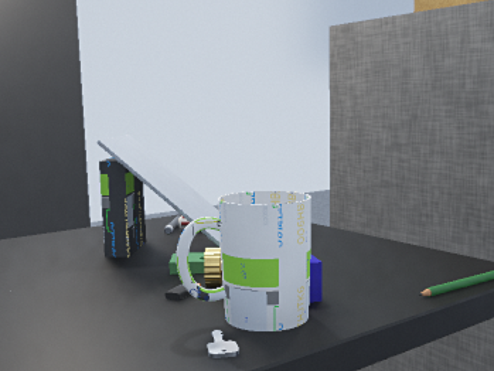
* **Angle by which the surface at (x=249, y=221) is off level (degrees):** 89
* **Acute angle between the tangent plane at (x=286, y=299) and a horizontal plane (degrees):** 87
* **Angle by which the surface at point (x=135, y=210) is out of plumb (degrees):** 0
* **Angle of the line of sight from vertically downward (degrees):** 82
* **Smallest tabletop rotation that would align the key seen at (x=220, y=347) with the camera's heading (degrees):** 10
